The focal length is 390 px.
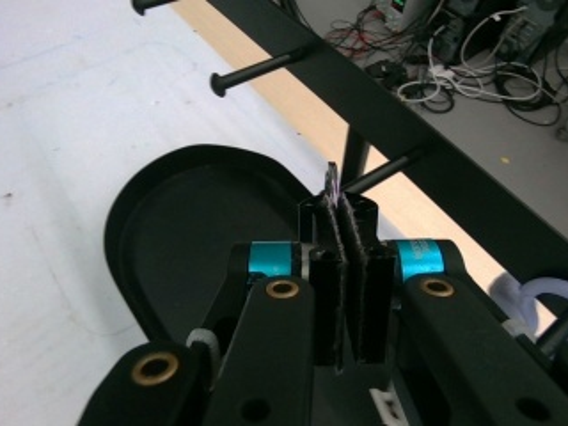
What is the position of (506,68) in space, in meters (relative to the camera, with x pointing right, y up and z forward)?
(0.848, 0.551, 1.434)

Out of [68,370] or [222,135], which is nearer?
[68,370]

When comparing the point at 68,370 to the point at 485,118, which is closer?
the point at 68,370

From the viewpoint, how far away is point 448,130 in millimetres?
1306

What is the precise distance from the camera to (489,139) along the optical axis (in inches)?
50.66

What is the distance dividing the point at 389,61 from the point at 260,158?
1325 mm

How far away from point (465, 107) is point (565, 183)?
40.9 centimetres

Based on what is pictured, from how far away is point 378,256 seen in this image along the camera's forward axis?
8.0 centimetres

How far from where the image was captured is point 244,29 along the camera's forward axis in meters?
0.183

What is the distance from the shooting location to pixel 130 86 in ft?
1.343

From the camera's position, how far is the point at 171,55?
1.431ft

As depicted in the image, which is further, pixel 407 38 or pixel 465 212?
pixel 407 38

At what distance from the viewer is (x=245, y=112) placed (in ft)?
1.286

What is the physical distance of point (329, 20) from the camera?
5.317ft

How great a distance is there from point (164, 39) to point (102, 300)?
31.1 cm

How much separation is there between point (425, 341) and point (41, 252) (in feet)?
1.078

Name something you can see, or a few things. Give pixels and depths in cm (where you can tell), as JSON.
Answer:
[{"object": "pale lilac ring", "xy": [538, 297]}, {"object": "peg", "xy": [384, 169], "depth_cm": 12.5}]

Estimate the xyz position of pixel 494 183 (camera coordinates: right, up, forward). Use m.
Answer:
(0.062, 0.009, 0.112)
